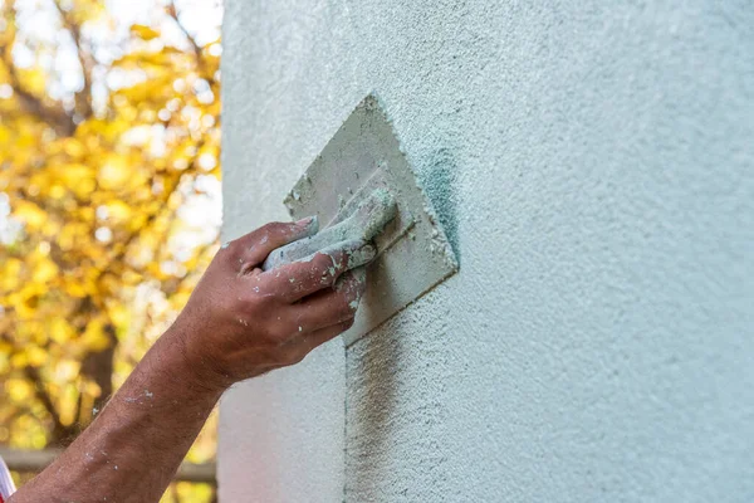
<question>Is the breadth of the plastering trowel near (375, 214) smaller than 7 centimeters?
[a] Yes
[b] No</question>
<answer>b</answer>
